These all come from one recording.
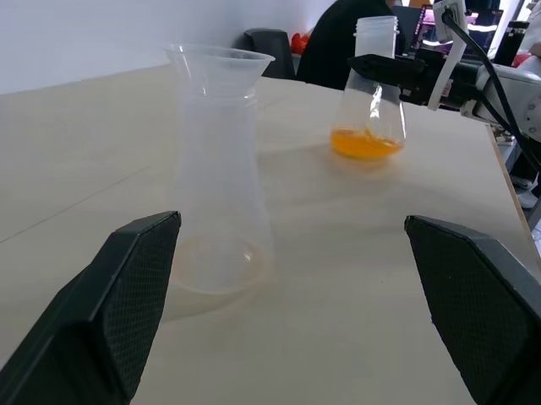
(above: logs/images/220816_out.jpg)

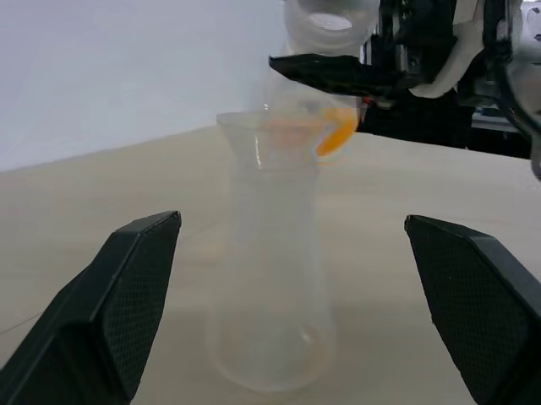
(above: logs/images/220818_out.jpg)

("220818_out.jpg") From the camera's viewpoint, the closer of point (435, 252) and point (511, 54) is point (435, 252).
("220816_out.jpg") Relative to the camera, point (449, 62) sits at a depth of 11.6 inches.
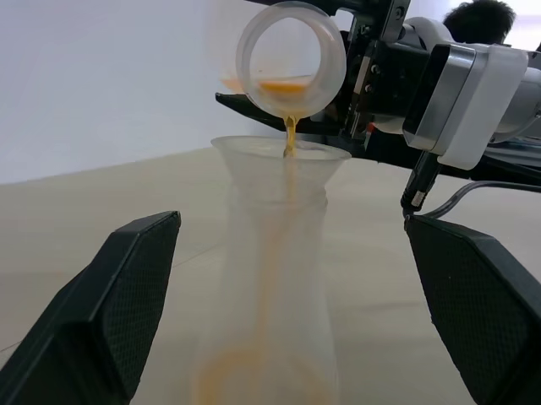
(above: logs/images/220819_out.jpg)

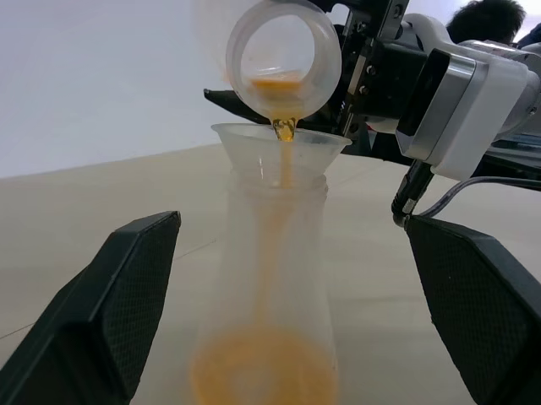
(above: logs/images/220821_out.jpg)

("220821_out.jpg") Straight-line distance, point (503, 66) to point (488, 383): 4.4 inches.
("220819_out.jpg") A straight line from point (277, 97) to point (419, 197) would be 3.7 inches long.
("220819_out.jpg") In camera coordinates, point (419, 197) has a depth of 7.1 inches.
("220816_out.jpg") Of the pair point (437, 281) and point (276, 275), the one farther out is point (276, 275).
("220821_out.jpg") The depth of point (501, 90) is 4.8 inches.
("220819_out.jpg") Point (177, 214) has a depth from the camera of 4.1 inches.
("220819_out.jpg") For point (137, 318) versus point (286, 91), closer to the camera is point (137, 318).
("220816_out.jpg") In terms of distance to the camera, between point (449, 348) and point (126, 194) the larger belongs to point (126, 194).
